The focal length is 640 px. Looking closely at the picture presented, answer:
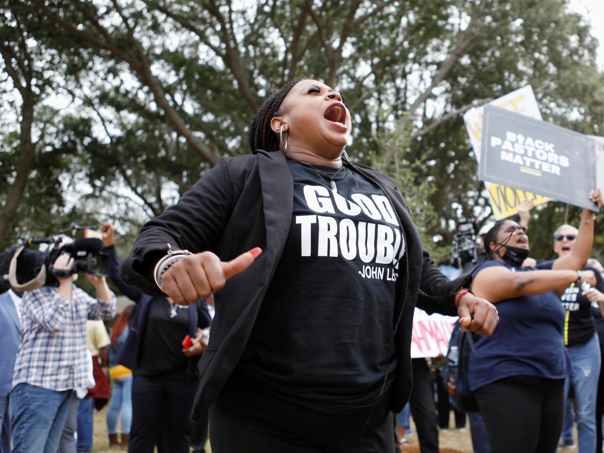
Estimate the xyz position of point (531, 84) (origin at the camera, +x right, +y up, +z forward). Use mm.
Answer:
(5439, 3367, 15062)

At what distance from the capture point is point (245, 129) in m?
15.1

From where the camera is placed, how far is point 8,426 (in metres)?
5.58

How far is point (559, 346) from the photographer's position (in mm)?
4051

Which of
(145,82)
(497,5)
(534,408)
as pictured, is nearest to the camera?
(534,408)

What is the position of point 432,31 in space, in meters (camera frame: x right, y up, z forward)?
(2.96, 4.44, 14.48)

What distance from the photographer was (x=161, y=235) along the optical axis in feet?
6.23

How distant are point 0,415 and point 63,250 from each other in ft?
5.07

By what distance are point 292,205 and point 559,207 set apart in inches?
742

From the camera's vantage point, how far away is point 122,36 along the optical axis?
12711 millimetres

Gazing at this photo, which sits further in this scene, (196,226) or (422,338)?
(422,338)

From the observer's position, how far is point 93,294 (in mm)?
19547

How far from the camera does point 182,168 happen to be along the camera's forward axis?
15992mm

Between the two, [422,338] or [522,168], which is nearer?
[522,168]

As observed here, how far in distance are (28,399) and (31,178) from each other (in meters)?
12.8

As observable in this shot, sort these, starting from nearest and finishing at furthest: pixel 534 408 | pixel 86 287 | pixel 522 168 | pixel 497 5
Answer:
1. pixel 534 408
2. pixel 522 168
3. pixel 497 5
4. pixel 86 287

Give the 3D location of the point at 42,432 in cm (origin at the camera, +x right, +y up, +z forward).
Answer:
(-190, -151, 465)

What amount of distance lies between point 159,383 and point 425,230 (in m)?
5.05

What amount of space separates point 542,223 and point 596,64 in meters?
6.69

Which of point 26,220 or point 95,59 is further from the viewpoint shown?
point 26,220

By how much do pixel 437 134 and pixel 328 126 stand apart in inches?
641

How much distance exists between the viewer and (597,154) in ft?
16.7

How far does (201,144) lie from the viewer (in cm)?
1302
